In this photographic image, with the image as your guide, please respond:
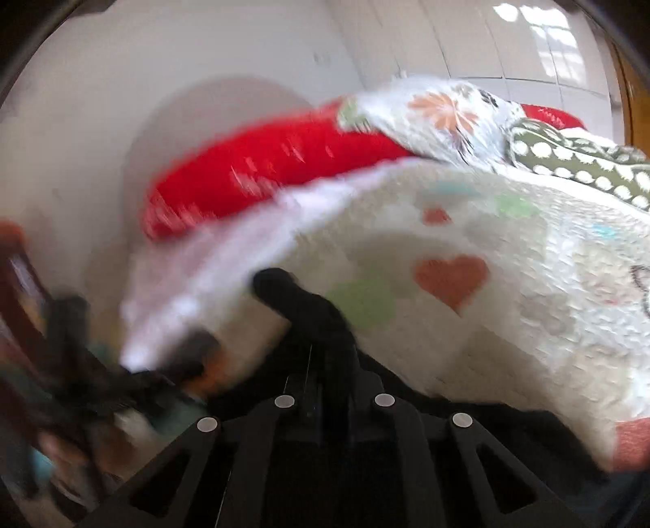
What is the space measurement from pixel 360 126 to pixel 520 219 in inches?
17.76

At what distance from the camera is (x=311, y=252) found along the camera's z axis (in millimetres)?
398

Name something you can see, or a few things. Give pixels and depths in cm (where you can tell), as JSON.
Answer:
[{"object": "green dotted pillow", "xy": [577, 163]}, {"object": "black pants", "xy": [309, 309]}, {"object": "floral pillow", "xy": [443, 114], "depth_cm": 43.5}]

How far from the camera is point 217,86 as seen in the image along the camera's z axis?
40.91 inches

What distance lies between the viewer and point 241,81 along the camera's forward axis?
1.12 m

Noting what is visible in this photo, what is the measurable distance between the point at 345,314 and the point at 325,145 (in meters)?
0.49

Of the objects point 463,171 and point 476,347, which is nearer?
point 476,347

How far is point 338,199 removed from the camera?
499mm

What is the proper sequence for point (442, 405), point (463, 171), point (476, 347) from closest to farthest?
point (442, 405), point (476, 347), point (463, 171)

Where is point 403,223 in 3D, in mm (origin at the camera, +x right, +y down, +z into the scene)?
(117, -98, 363)

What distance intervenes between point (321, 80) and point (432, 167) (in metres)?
1.69

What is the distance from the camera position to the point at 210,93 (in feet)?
3.39

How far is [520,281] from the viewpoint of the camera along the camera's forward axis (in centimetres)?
21.4

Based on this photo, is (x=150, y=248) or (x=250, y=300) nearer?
(x=250, y=300)

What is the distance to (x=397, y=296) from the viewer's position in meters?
0.27

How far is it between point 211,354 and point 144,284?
469 mm

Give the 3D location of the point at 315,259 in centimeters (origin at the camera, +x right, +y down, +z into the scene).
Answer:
(-1.7, -4.3, 38.0)

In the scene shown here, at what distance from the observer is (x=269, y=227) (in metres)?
0.56
